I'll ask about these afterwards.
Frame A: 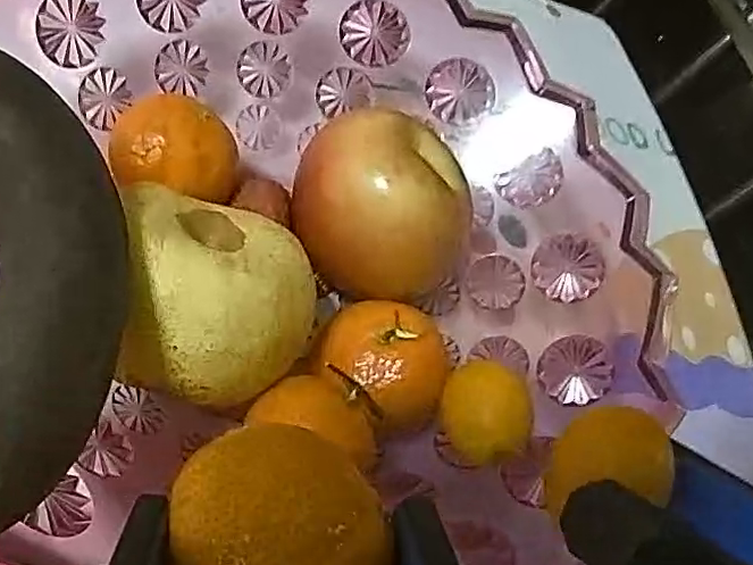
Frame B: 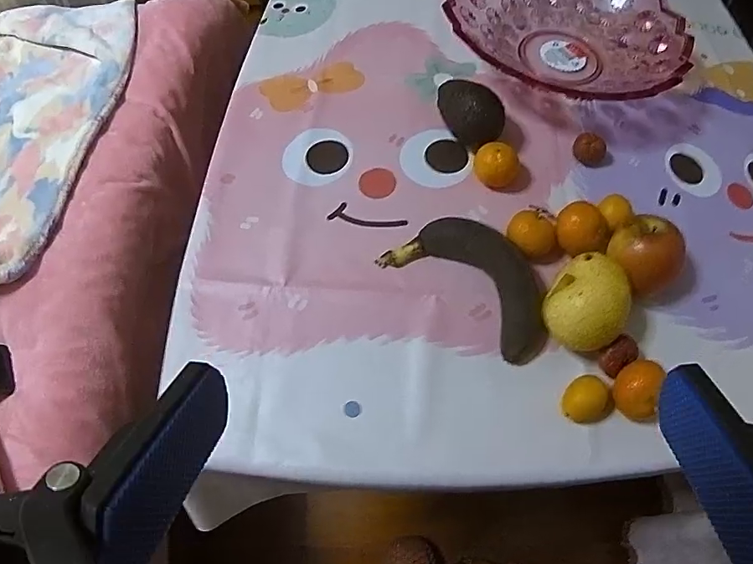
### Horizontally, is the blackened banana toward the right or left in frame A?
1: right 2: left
2: left

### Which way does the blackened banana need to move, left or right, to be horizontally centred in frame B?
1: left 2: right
1: left

